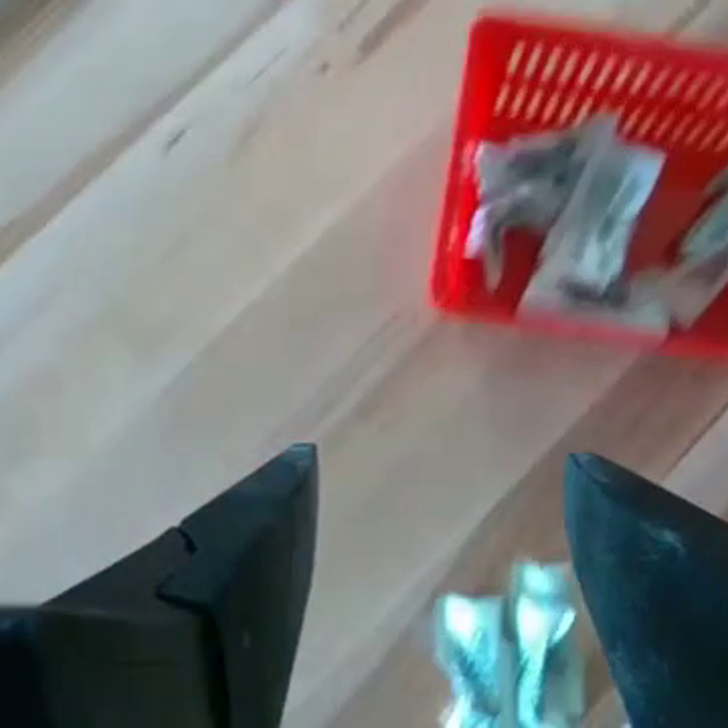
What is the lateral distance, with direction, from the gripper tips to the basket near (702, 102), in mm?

113 mm right.

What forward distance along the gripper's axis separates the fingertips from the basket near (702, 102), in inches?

Roughly 7.2 in.

